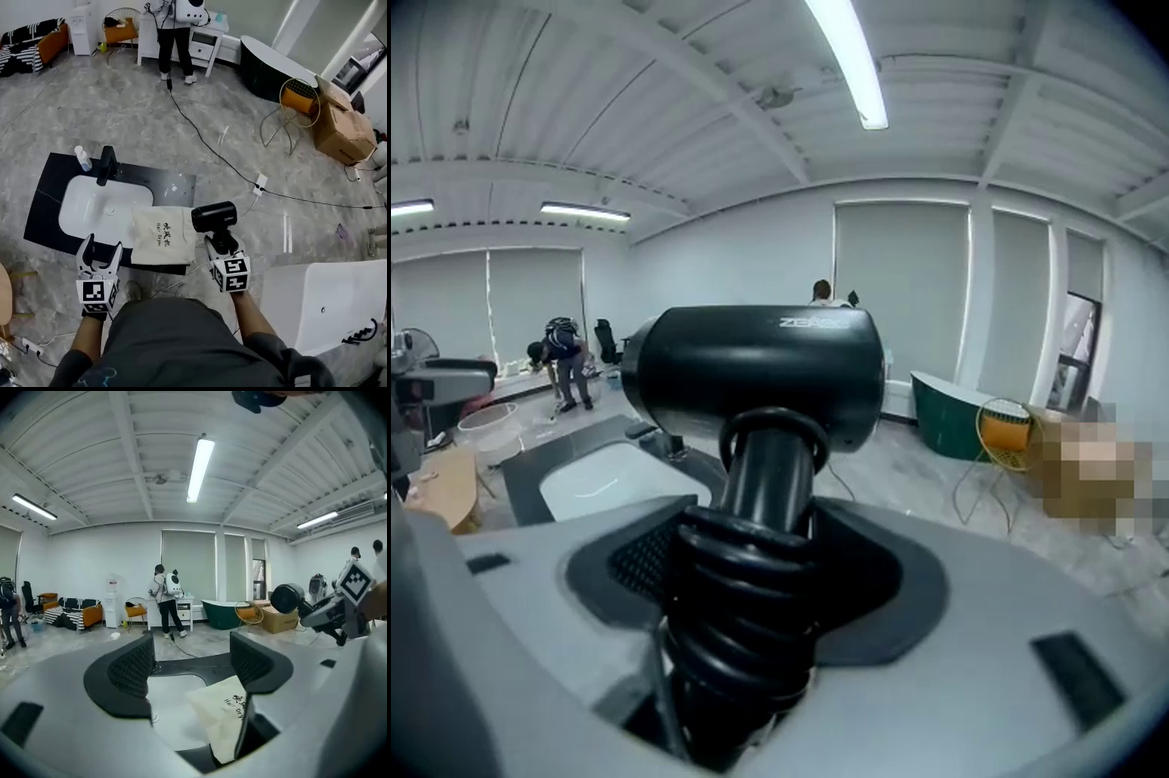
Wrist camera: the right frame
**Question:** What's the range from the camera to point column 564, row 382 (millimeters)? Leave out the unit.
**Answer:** 2240

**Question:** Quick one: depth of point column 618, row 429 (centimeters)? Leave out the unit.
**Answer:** 70.0

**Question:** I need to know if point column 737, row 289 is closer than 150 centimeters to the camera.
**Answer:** No.

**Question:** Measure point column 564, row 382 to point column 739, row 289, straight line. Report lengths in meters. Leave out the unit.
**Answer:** 2.730

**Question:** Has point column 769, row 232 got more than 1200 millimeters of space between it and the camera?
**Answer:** Yes.

